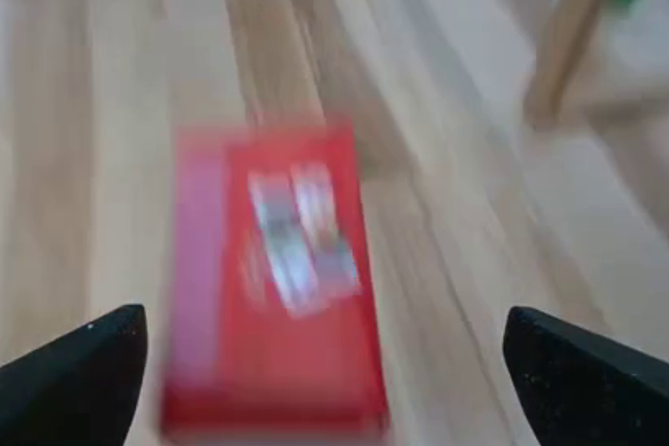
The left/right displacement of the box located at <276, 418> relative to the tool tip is 1.1 centimetres to the left.
